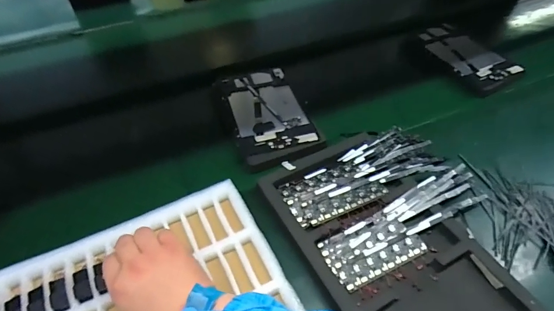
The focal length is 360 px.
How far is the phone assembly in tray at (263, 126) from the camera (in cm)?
70.1
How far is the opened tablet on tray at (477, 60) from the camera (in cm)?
82.9
